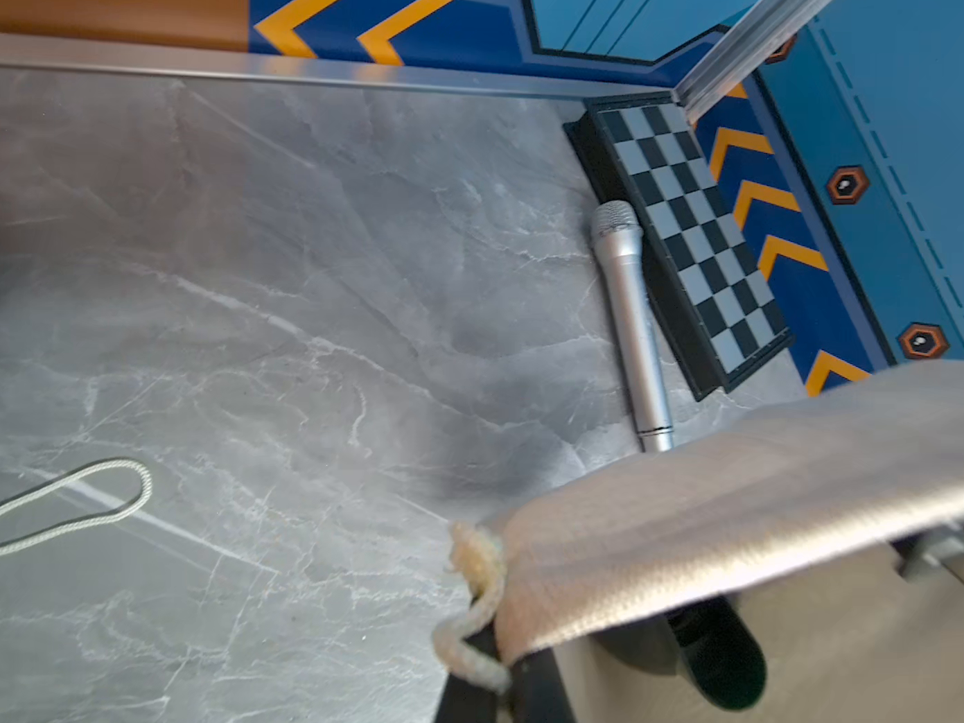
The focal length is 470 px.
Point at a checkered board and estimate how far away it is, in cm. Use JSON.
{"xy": [721, 319], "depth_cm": 48.8}
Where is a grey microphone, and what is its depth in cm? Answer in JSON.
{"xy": [619, 238], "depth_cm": 44.3}
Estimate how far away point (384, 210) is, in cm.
37.9
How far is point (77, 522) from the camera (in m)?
0.239
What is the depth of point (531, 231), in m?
0.448
